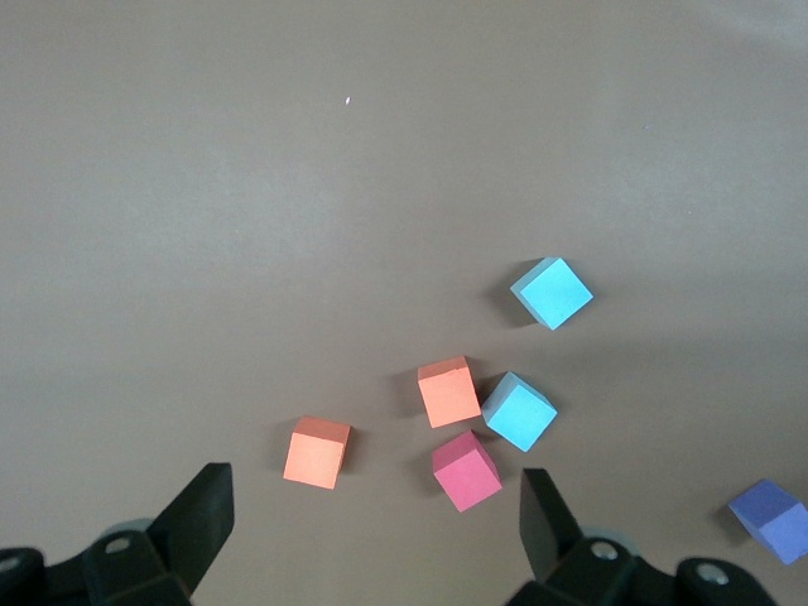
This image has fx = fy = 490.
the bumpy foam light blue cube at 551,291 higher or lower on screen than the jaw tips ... Higher
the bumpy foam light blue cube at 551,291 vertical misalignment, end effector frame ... 4.8 cm up
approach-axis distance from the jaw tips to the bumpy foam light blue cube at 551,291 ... 38.7 cm
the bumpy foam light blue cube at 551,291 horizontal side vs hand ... Right
